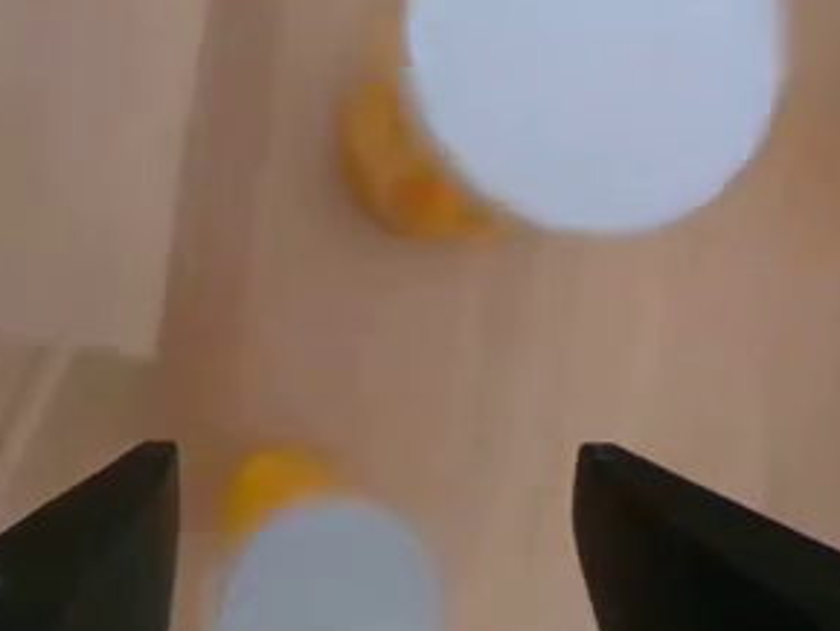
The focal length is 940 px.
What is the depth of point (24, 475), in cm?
16.4
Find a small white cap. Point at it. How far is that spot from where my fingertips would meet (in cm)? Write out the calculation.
Where the fingertips would meet: pixel (396, 478), depth ≈ 10.9 cm
Small white cap: pixel (591, 79), depth ≈ 10.6 cm
Forward = object depth - fingertip depth = 10.6 - 10.9 = -0.3 cm
Right of the fingertips ≈ 2.2 cm
Down from the fingertips ≈ -4.5 cm
Straight-line distance = sqrt(forward^2 + right^2 + down^2) = sqrt((-0.3)^2 + 2.2^2 + (-4.5)^2) = 5.0 cm
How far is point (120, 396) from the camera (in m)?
0.165
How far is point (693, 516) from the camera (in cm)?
8.4
